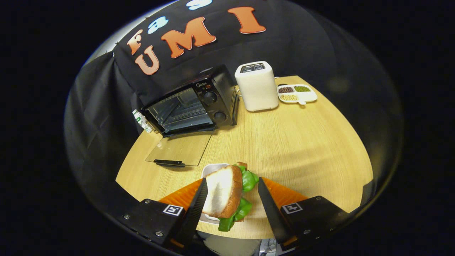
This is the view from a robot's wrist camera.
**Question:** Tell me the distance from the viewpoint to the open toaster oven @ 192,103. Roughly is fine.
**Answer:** 53 centimeters.

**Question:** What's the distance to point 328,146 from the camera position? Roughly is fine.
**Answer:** 21 centimeters.

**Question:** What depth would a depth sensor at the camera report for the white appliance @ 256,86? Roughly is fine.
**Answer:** 31 centimeters.

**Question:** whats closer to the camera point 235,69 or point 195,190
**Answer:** Point 195,190.

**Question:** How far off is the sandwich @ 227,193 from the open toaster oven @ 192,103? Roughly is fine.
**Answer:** 51 centimeters.

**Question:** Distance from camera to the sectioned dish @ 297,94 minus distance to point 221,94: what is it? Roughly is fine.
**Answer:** 9 centimeters.

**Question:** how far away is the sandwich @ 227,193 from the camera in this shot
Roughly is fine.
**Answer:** 12 centimeters.

